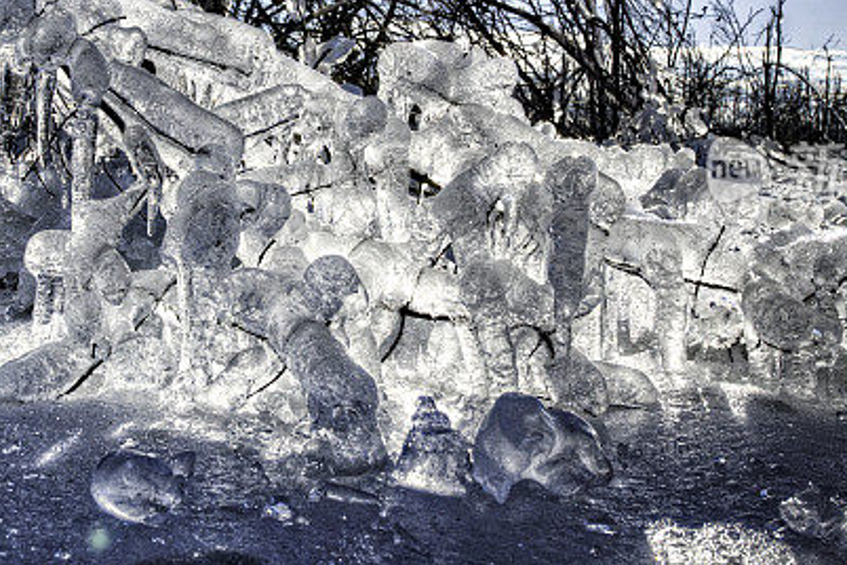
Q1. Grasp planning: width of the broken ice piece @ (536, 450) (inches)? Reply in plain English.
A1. About 4.7 in.

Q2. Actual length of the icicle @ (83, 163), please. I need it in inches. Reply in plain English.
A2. Around 6.3 in, longest side.

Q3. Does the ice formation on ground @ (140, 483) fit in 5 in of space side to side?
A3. yes

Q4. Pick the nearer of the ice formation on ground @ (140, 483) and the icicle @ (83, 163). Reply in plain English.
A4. Looks like the ice formation on ground.

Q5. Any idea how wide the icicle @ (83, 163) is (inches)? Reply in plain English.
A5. Roughly 1.1 in.

